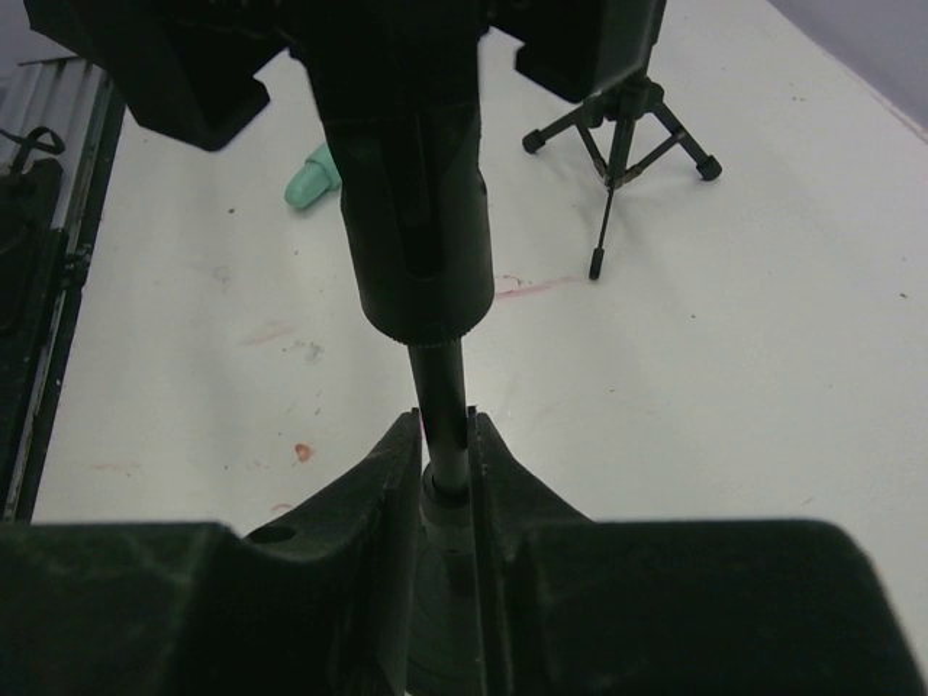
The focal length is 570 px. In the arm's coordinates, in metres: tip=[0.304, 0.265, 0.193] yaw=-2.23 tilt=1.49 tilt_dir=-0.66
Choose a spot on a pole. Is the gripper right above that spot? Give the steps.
Pole: pixel (438, 393)
Spot straight below the gripper: (444, 426)
Offset right in the image ≈ 0.000 m
Offset up in the image ≈ -0.005 m (measured parallel to the ground, though from here the point appears above the landing spot)
Image right, in the arm's axes = (cos(yaw), sin(yaw)) = (cos(-2.23), sin(-2.23)) = (-0.612, -0.790)
Image up, in the arm's axes = (-sin(yaw), cos(yaw)) = (0.790, -0.612)
Move = offset right · image right + offset up · image up = 0.000 · (-0.612, -0.790) + (-0.005) · (0.790, -0.612) = (-0.004, 0.003) m
New position = tip + move = (0.304, 0.265) + (-0.004, 0.003) = (0.300, 0.268) m
Distance to move = √((-0.004)² + 0.003²) = 0.005 m
Lined up (within 0.02 m)? 0.005 < 0.02, so yes
